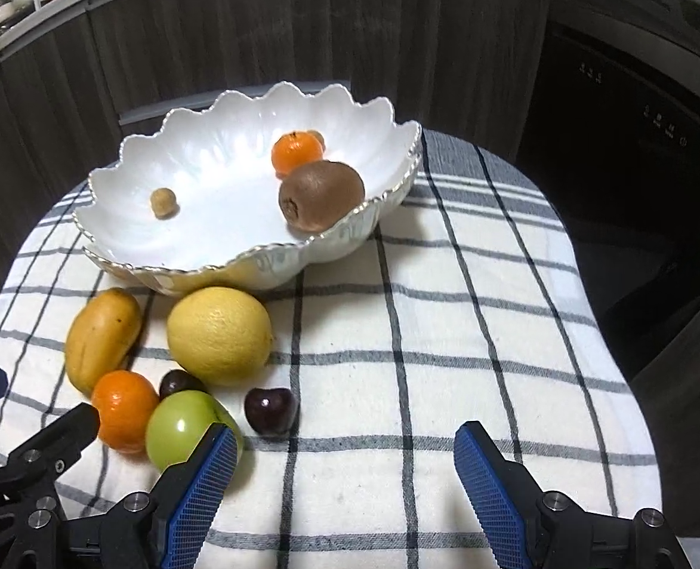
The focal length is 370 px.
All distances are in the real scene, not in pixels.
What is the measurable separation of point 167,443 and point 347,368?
0.110 meters

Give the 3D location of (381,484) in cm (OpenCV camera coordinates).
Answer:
(1.6, 9.9, 16.3)

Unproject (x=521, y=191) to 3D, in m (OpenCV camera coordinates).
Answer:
(0.174, -0.098, 0.340)

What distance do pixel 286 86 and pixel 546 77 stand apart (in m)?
0.561

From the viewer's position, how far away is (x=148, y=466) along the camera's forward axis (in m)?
0.164

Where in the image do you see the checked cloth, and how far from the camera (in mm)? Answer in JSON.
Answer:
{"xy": [429, 348], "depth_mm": 219}

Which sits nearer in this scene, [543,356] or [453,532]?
[453,532]

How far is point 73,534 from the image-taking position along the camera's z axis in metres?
0.056

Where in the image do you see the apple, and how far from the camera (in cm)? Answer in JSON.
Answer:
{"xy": [187, 428], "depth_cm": 14.1}

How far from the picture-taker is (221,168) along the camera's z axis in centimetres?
35.3

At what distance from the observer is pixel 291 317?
0.777 feet

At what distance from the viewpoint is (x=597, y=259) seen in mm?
568

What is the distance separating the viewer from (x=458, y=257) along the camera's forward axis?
0.897 ft

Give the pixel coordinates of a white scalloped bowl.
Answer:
[220, 252]

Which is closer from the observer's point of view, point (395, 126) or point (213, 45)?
point (395, 126)

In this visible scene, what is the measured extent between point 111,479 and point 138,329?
10.1 cm

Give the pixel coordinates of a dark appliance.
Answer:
(656, 157)

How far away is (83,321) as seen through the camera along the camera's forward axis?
0.639 ft

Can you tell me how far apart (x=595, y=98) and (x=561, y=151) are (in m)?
0.155

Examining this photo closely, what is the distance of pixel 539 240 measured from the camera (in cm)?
29.0

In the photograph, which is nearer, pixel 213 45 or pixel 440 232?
pixel 440 232
